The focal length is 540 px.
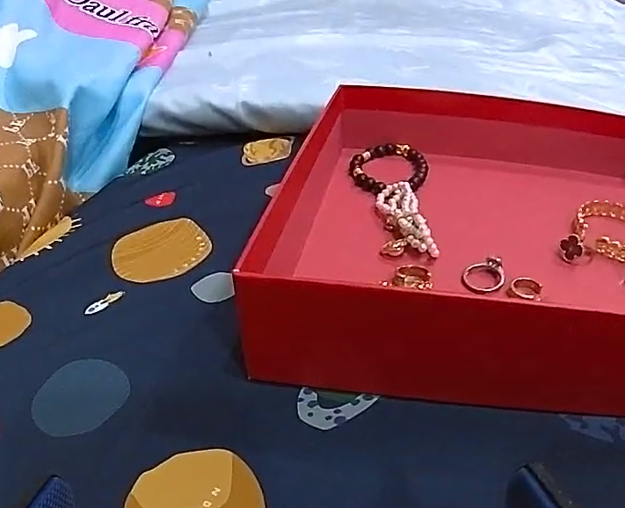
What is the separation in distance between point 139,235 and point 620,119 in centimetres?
32.9

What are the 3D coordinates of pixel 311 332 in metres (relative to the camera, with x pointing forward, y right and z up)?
(0.178, 0.000, -0.026)

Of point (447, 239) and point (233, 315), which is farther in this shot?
point (447, 239)

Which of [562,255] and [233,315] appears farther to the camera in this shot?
[562,255]

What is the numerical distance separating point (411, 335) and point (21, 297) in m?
0.200

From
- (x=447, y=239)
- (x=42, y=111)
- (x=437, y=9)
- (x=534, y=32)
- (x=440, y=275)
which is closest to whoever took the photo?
(x=440, y=275)

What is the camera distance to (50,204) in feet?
1.049

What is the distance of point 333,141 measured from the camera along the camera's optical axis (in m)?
0.343

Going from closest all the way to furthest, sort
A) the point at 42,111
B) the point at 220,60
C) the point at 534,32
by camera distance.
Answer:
1. the point at 42,111
2. the point at 220,60
3. the point at 534,32

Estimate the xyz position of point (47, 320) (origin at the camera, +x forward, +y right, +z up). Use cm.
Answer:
(23.4, -12.6, -2.9)

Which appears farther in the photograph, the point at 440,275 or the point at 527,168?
the point at 527,168

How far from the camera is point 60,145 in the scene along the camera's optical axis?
330mm

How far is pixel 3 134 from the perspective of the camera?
33.5 centimetres

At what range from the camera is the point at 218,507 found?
15.1 cm

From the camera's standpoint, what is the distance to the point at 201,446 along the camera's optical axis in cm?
17.1

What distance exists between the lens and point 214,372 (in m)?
0.201

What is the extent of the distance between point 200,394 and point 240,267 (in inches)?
2.09

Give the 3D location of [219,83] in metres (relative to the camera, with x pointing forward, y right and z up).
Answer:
(0.423, -0.074, 0.141)

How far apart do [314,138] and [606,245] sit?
16.9 cm

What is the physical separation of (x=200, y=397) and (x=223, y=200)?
0.531 feet

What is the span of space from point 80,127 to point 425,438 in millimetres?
316

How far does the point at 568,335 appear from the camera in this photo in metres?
0.157

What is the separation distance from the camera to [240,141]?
0.412 m
